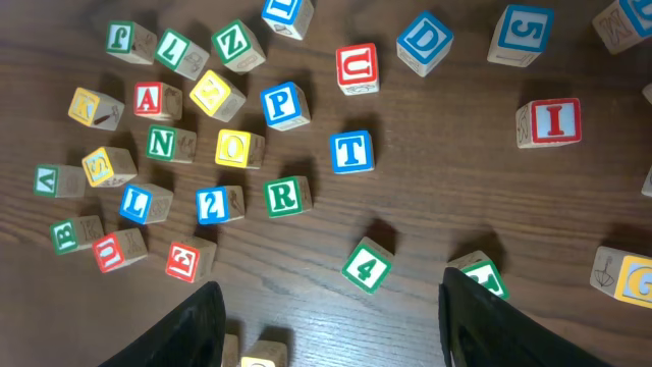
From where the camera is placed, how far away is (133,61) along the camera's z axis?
13.01 inches

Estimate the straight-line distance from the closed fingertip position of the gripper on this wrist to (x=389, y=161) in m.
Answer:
0.20

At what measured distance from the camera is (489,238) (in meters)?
0.26

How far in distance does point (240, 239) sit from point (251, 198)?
0.04m

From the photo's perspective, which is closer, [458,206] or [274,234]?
[458,206]

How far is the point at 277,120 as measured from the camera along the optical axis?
10.58 inches

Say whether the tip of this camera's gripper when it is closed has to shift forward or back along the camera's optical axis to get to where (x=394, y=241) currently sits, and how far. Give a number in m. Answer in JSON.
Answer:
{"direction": "forward", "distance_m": 0.181}

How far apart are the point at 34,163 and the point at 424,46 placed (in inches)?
16.86

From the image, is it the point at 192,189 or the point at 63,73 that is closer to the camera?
the point at 192,189

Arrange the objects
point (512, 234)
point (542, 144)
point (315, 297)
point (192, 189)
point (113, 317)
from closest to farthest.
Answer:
1. point (542, 144)
2. point (512, 234)
3. point (315, 297)
4. point (192, 189)
5. point (113, 317)

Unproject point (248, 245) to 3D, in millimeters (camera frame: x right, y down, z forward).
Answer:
(-69, 59, 308)

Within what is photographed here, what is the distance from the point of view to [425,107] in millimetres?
270

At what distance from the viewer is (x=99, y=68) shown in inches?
13.72

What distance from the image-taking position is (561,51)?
9.72 inches

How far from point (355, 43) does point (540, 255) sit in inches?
8.89

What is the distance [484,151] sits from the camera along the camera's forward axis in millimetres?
259

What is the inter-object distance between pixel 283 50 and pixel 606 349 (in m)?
0.35

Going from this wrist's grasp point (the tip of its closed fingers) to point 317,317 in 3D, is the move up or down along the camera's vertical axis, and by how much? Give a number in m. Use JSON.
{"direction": "down", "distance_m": 0.085}

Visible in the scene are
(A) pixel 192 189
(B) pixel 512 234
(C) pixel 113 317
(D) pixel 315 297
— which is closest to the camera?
(B) pixel 512 234

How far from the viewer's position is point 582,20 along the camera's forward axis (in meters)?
0.24

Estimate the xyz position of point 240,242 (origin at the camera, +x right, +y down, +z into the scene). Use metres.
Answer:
(-0.077, 0.056, 0.309)

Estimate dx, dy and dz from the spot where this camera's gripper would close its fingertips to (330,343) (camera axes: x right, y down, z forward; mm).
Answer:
(7, 106, 194)

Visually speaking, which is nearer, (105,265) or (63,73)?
(105,265)

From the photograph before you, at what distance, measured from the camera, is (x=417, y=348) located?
27.1 centimetres

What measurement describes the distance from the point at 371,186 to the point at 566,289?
165mm

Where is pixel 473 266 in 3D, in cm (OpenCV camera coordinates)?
(10.7, 6.0, 23.4)

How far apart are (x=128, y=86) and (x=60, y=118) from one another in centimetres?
9.6
